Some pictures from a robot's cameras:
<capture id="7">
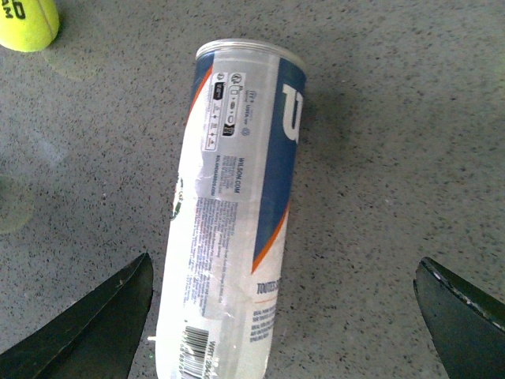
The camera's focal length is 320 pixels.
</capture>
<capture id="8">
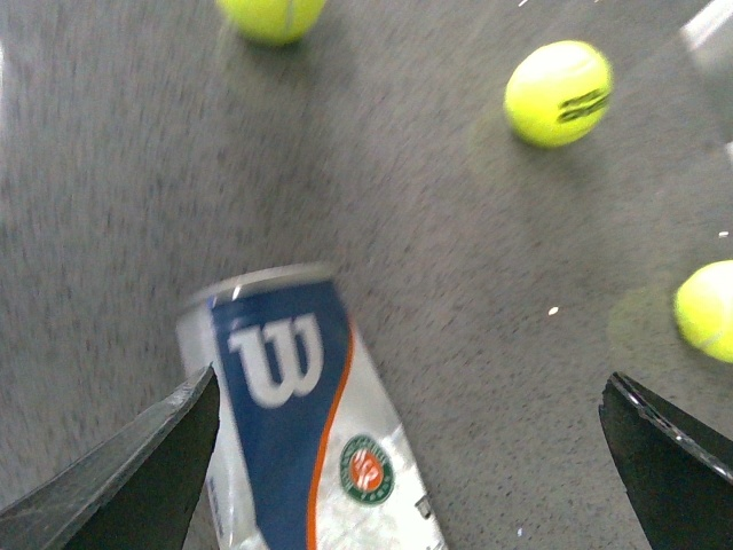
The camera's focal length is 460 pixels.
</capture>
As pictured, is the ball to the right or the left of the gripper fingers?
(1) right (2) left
1

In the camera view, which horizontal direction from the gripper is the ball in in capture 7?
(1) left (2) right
1

